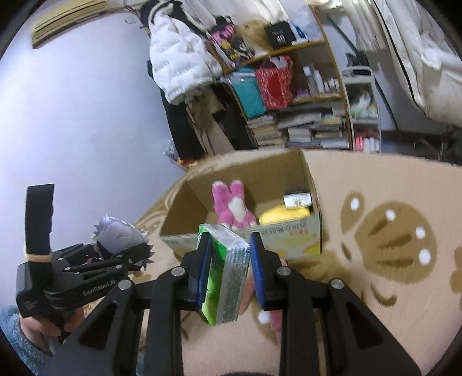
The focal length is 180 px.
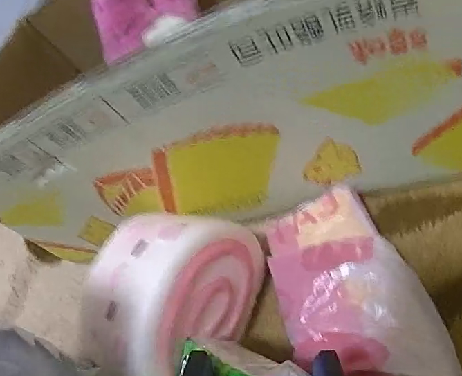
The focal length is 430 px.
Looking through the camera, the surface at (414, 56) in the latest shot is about 0.117 m away.
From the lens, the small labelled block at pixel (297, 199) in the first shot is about 0.278 m away.
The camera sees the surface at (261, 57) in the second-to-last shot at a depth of 0.805 m.
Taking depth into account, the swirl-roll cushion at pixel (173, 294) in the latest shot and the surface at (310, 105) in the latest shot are 0.080 m apart.
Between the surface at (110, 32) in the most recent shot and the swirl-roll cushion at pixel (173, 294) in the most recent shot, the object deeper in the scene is the surface at (110, 32) in the most recent shot.
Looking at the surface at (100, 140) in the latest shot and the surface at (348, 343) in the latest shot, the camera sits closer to the surface at (348, 343) in the latest shot.
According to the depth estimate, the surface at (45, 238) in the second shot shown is 0.230 m from the camera.
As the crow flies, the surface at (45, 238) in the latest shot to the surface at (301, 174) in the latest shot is 0.150 m.
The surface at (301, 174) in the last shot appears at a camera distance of 0.173 m.
